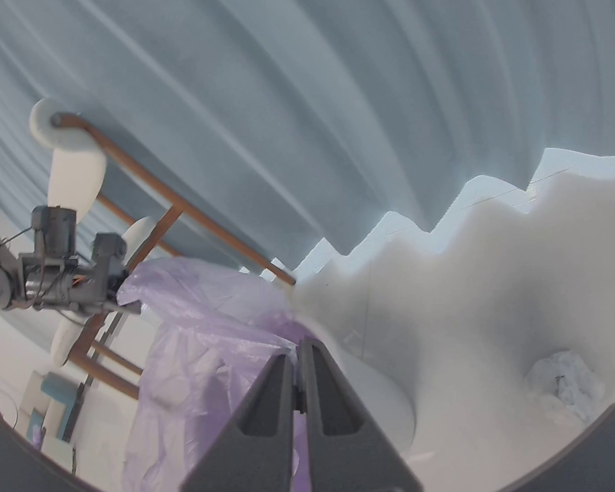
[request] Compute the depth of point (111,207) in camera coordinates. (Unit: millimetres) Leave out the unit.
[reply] 588
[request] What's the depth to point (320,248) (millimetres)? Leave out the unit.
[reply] 652
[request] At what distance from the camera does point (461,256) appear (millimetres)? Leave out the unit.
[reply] 372
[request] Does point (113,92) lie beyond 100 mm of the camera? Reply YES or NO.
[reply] YES
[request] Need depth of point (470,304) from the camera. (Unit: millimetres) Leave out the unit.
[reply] 323
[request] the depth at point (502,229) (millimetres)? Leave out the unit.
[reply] 333
